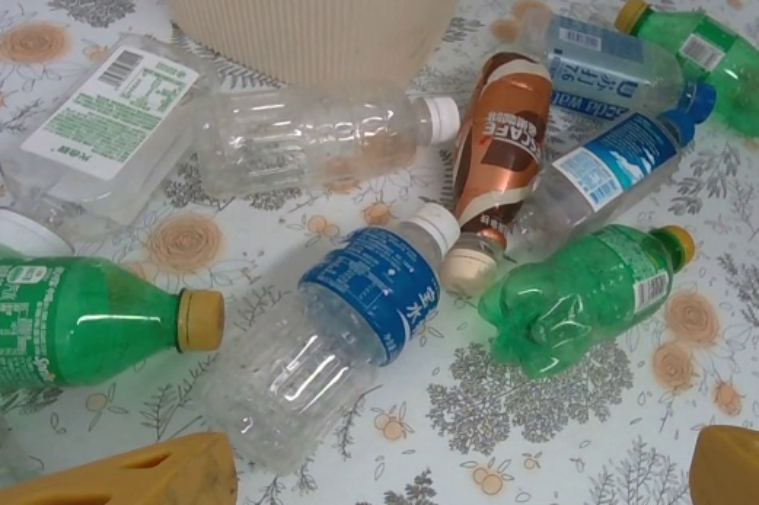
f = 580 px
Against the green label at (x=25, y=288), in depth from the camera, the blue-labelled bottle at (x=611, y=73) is farther.
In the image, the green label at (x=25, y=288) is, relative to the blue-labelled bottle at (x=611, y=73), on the left.
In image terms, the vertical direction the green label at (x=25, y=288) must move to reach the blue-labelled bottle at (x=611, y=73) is up.
